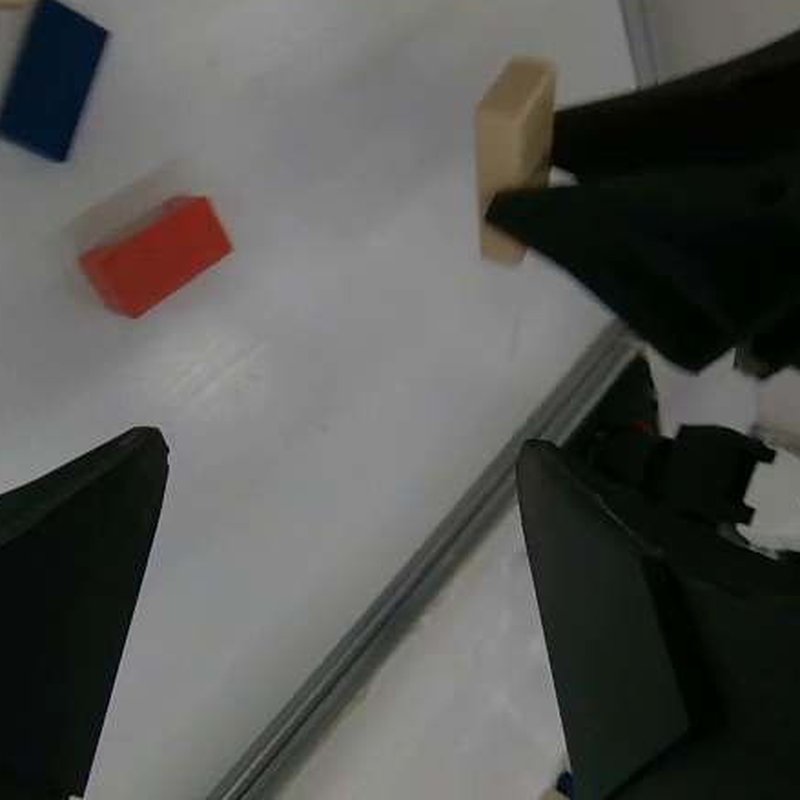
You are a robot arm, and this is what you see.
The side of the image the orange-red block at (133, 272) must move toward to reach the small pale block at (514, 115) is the right.
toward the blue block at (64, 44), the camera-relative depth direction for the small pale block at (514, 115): farther
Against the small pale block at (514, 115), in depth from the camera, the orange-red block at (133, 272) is farther.
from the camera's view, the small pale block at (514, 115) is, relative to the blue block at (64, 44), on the right.
